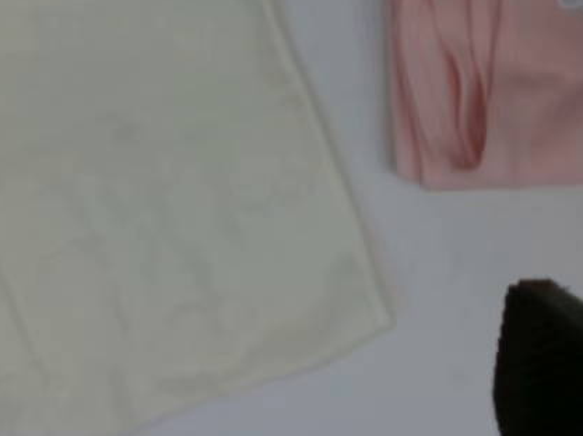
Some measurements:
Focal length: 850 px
1. Distance of the pink towel located at [509, 51] from the gripper fingertips? Tell me briefly.
About 0.281m from the pink towel located at [509, 51].
